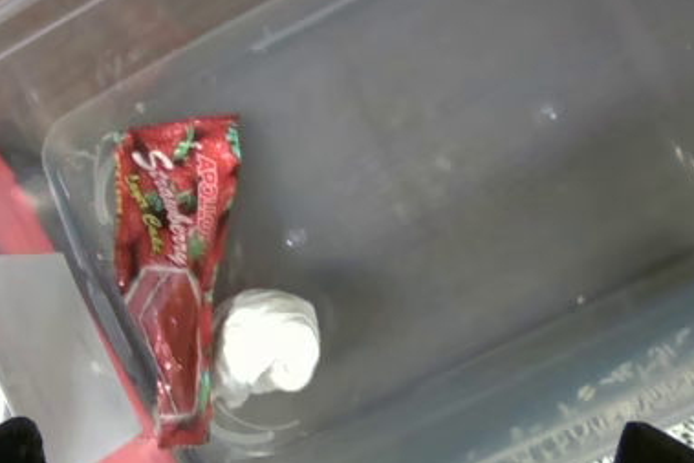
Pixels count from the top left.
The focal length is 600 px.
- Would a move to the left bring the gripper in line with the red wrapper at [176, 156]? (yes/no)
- Yes.
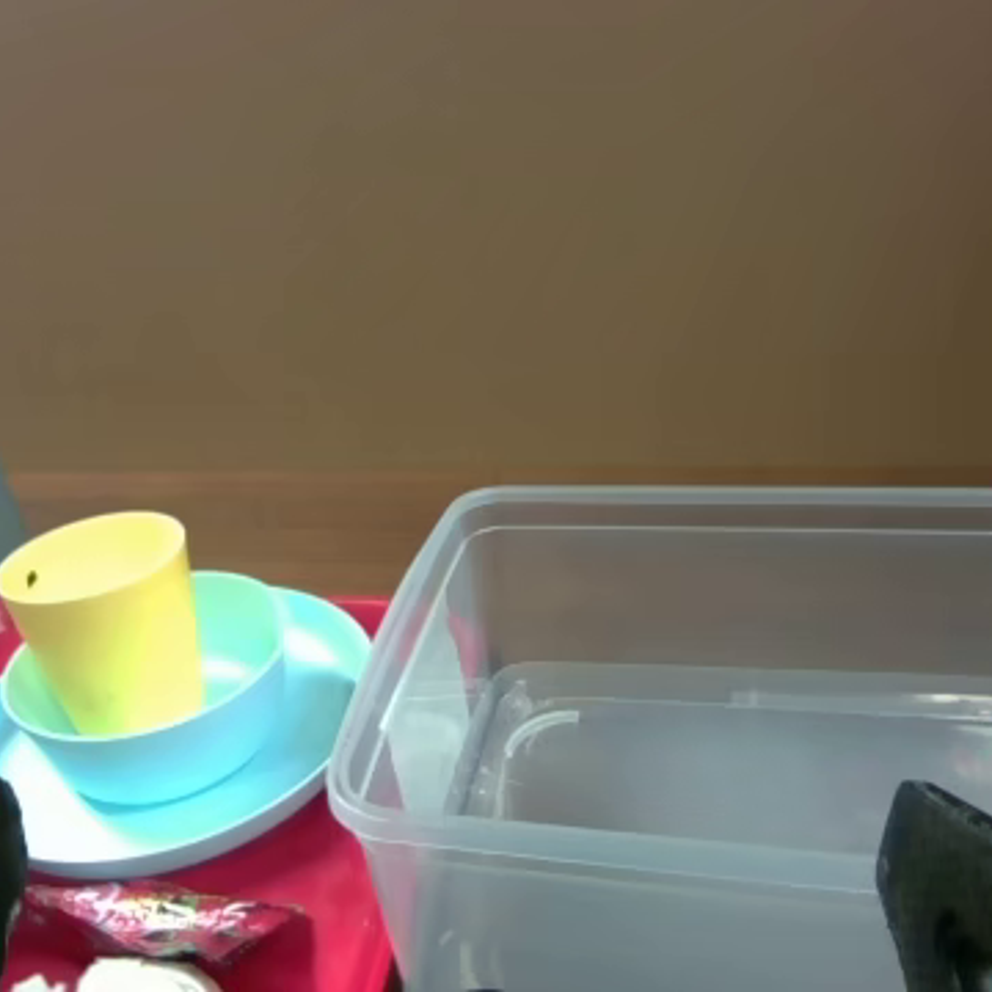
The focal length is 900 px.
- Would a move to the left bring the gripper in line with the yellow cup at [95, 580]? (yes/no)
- Yes.
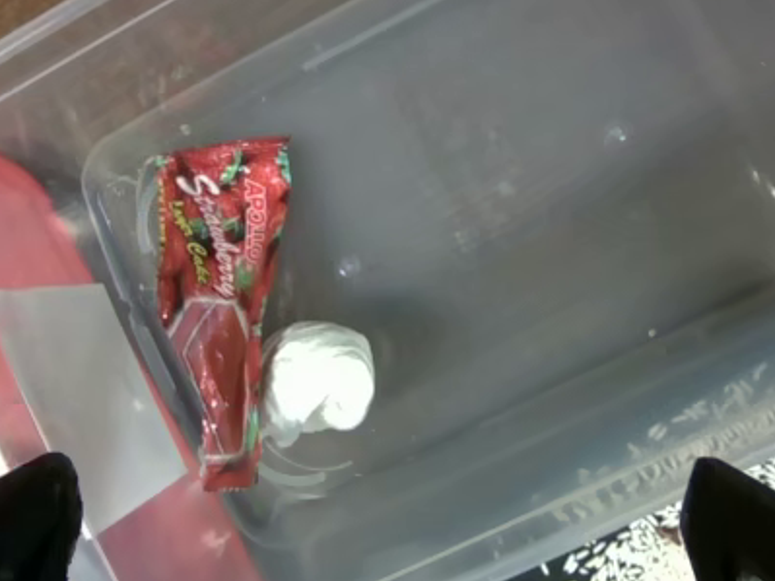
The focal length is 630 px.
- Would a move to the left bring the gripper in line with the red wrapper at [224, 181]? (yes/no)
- Yes.
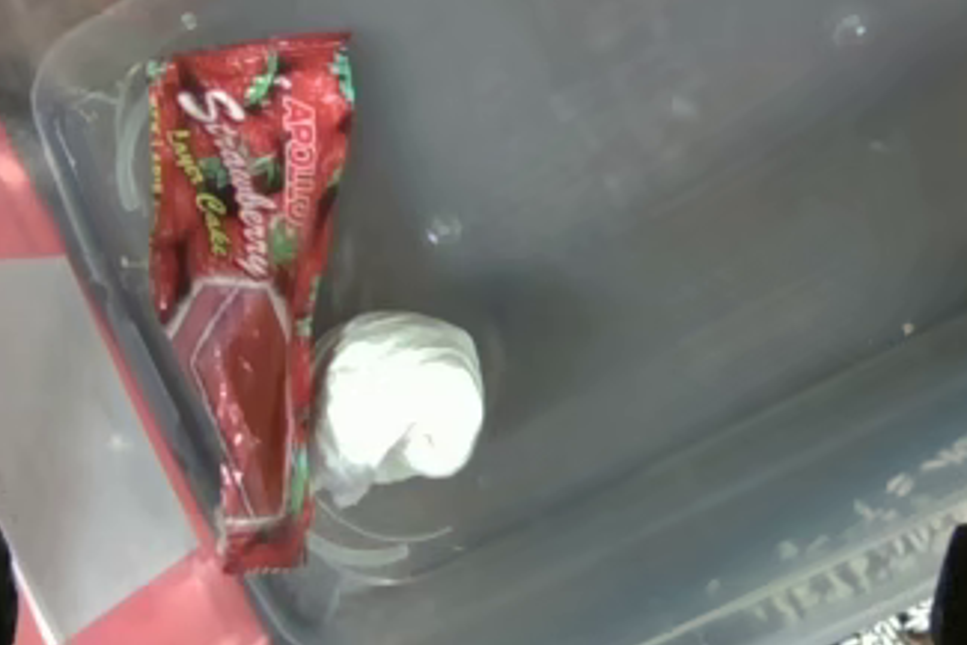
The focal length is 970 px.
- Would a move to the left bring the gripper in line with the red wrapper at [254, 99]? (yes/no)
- Yes.
